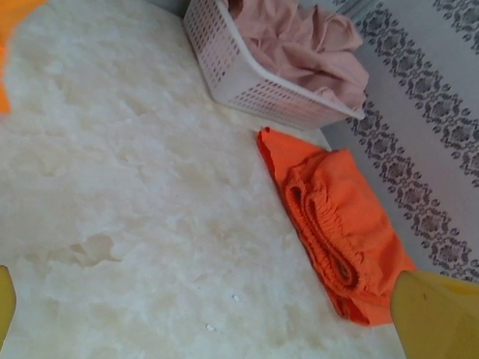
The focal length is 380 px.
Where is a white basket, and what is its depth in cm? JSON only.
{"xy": [239, 82], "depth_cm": 53.9}
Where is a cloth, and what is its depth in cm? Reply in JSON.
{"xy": [351, 242], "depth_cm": 53.6}
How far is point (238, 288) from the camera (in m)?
0.398
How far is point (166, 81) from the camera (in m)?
0.535
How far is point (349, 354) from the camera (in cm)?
45.5
